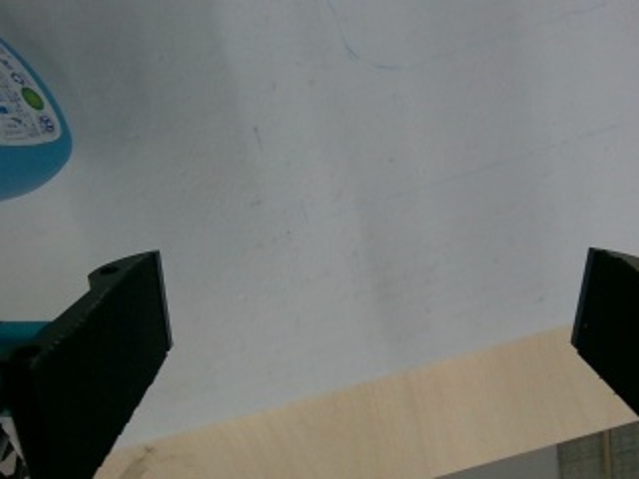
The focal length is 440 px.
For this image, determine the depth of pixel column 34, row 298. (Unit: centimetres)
28.7 centimetres

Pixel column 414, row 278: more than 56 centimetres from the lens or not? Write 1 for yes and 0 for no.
0

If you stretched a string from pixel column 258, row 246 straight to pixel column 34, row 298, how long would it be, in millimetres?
153 millimetres

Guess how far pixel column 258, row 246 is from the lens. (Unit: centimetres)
28.2 centimetres

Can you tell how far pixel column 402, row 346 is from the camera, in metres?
0.303 metres

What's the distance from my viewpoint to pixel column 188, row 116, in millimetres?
259 millimetres

